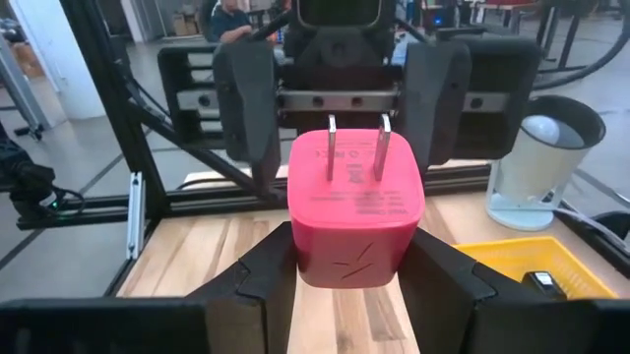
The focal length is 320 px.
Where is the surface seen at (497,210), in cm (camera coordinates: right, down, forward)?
(31.6, 5.5, 55.9)

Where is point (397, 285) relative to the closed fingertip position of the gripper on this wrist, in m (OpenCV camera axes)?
(0.102, 0.131, 0.343)

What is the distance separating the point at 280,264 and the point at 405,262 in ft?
0.126

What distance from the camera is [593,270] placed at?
1.467 feet

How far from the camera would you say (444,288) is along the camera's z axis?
7.1cm

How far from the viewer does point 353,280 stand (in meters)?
0.100

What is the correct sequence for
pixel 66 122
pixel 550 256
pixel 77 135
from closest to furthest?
pixel 550 256 < pixel 77 135 < pixel 66 122

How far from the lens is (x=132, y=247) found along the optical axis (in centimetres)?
54.3

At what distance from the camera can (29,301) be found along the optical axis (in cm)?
3.6

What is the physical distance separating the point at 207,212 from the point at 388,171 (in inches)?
23.46

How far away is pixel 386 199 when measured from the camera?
3.08 inches

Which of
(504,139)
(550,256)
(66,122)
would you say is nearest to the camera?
(504,139)

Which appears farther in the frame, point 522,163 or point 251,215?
point 251,215

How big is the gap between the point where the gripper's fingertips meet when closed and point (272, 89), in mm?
68

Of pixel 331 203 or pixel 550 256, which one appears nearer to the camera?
pixel 331 203

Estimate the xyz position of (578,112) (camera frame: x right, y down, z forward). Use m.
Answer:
(0.373, -0.096, 0.454)

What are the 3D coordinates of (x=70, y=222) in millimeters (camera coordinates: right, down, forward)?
(-484, 84, 624)

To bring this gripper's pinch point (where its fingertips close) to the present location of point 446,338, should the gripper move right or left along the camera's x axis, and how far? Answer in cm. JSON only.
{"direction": "right", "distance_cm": 1.8}

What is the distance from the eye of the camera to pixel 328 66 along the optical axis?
162 millimetres

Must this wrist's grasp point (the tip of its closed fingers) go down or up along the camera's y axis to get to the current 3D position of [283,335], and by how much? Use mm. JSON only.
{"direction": "down", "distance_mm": 22}

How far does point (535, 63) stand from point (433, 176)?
1.775 ft

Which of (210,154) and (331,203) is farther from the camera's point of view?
(210,154)

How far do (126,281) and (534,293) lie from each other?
56.2 centimetres

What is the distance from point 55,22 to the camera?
3237 millimetres

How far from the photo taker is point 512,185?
1.695ft

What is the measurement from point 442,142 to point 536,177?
42.3 cm

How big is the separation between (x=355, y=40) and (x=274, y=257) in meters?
0.126
